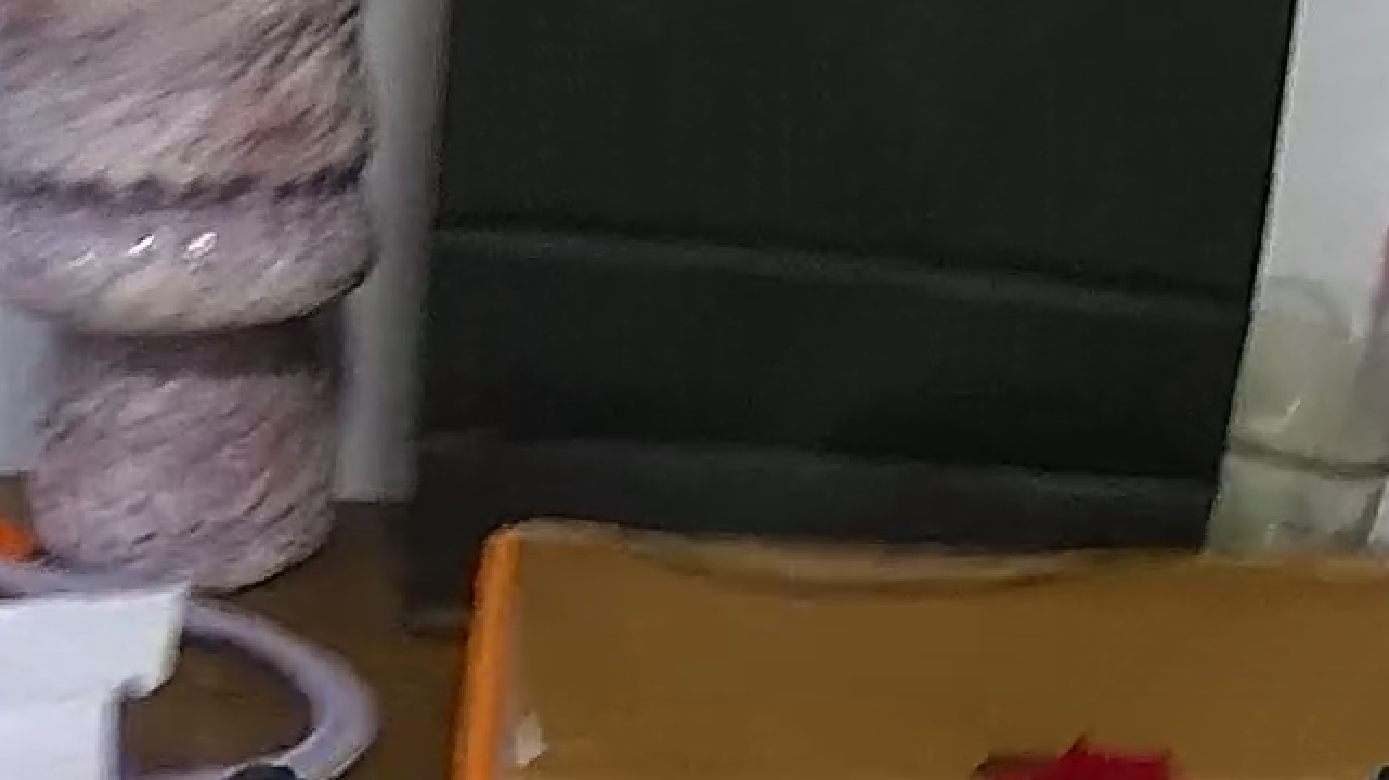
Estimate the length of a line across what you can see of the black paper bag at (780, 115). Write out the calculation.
True size ≈ 25.1 cm
Edge pixels: (439, 69), (1272, 182)
Size in the image = √((1272 - 439)² + (182 - 69)²) = 841 px
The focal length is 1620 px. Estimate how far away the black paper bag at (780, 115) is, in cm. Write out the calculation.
Depth = focal length × true size / size in the image = 1620 × 25.1 / 841 = 48.3 cm
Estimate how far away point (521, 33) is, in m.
0.45
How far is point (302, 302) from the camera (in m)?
0.47
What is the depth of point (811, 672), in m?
0.43
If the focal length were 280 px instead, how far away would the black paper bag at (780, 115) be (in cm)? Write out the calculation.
Depth = focal length × true size / size in the image = 280 × 25.1 / 841 = 8.4 cm
